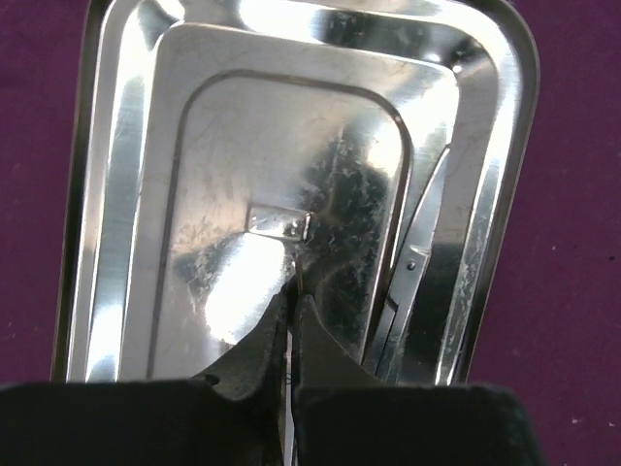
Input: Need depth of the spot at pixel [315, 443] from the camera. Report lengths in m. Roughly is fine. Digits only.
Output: 0.03
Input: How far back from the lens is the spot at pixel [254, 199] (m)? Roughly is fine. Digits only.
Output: 0.15
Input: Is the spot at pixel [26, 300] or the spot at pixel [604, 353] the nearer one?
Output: spot at pixel [604, 353]
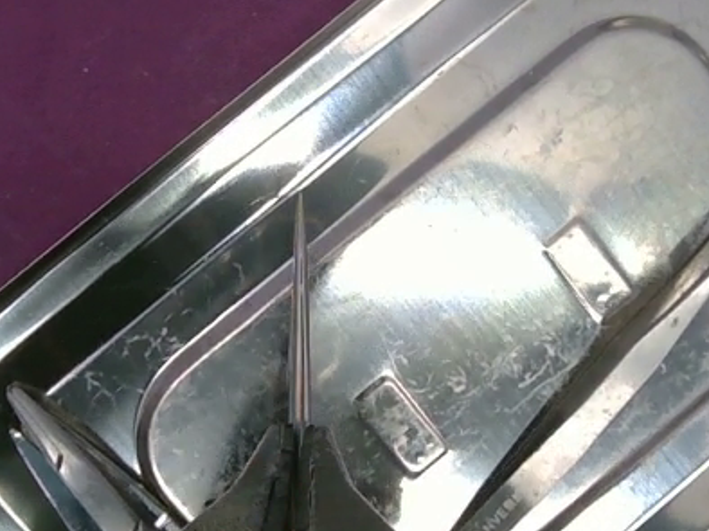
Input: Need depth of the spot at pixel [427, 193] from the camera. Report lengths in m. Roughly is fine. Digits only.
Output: 0.17
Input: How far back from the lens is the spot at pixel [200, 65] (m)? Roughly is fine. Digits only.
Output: 0.16
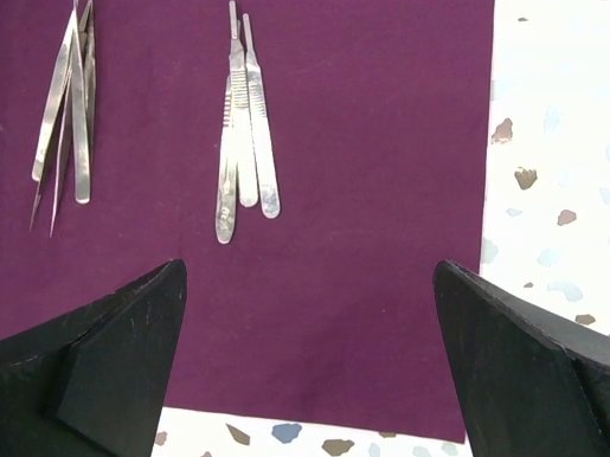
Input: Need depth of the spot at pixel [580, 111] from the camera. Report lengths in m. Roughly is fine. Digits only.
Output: 0.25
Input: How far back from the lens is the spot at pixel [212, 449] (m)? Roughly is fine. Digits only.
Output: 0.29
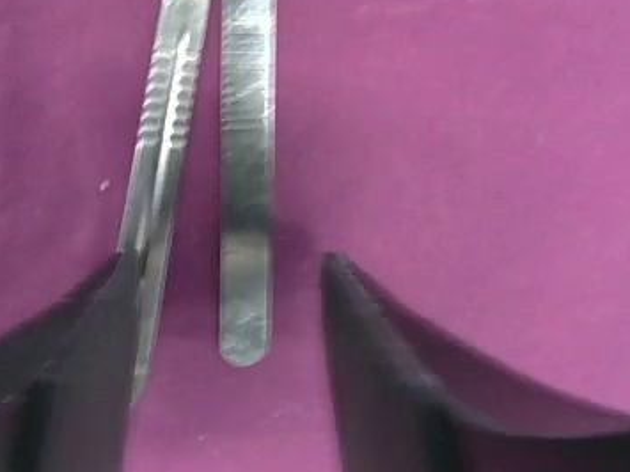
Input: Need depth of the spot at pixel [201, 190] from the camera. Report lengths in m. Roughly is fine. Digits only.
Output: 0.15
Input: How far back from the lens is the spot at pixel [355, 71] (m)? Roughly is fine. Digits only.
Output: 0.15
